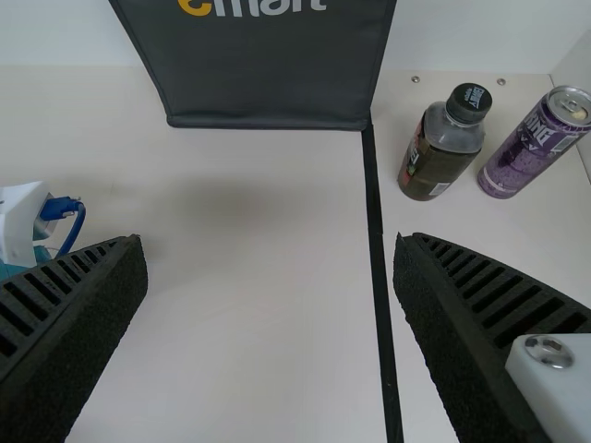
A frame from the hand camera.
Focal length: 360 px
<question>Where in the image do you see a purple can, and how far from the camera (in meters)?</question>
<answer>(536, 142), 0.397 meters</answer>
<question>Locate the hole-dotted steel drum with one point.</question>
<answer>I can't answer that: there isn't a hole-dotted steel drum in the photo.</answer>
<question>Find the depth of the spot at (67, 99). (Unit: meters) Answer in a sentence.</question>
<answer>Its depth is about 0.563 meters.</answer>
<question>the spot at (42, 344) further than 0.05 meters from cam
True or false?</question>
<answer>True</answer>
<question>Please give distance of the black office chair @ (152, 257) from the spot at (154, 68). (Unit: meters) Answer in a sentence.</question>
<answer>I'd need a view that shows the black office chair, and this one doesn't.</answer>
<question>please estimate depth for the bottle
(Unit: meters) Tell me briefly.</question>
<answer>0.389 meters.</answer>
